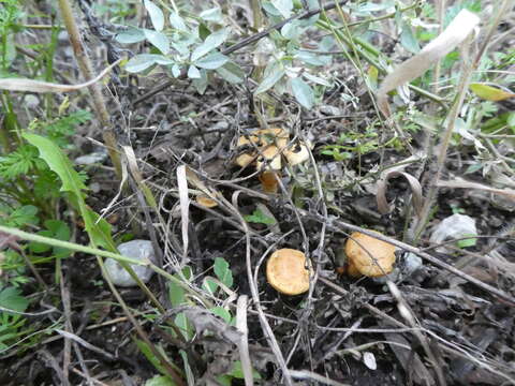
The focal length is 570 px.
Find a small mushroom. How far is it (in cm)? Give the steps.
Position in the image: (270, 154)
Endpoints: (238, 156), (308, 156)
Size in the image = 308 − 238 = 70 px
True size ≈ 4.2 cm
Distance = focal length × true size ÷ size in the image = 570 × 4.2 ÷ 70 = 34.2 cm
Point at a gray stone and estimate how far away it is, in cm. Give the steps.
Position in the image: (133, 253)
Endpoints: (113, 282), (151, 242)
Size in the image = √((151 − 113)² + (282 − 242)²) = 55 px
True size ≈ 3.3 cm
Distance = focal length × true size ÷ size in the image = 570 × 3.3 ÷ 55 = 34.2 cm
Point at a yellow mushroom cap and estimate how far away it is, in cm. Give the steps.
Position in the image: (366, 258)
Endpoints: (347, 242), (393, 267)
Size in the image = √((393 − 347)² + (267 − 242)²) = 52 px
True size ≈ 2.9 cm
Distance = focal length × true size ÷ size in the image = 570 × 2.9 ÷ 52 = 31.8 cm
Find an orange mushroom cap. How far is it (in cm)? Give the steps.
Position in the image: (289, 271)
Endpoints: (276, 251), (302, 293)
Size in the image = √((302 − 276)² + (293 − 251)²) = 49 px
True size ≈ 2.7 cm
Distance = focal length × true size ÷ size in the image = 570 × 2.7 ÷ 49 = 31.4 cm
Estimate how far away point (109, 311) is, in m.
0.331
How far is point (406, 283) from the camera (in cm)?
32.0
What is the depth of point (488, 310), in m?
0.300
